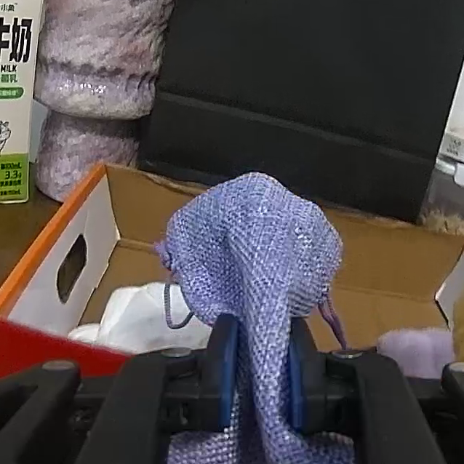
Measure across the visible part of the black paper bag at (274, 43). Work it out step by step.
Real span: about 25.4 cm
Edge pixels: (172, 19), (455, 86)
Apparent span = sqrt((455 - 172)^2 + (86 - 19)^2) = 291 px
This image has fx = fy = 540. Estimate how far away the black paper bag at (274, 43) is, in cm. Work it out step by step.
Distance = focal length * real span / apparent span = 540 * 25.4 / 291 = 47.1 cm
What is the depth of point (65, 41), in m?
0.445
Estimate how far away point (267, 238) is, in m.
0.165
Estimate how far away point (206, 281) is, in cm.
16.8
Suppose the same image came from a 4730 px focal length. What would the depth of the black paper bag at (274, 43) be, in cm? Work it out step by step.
Distance = focal length * real span / apparent span = 4730 * 25.4 / 291 = 412.9 cm
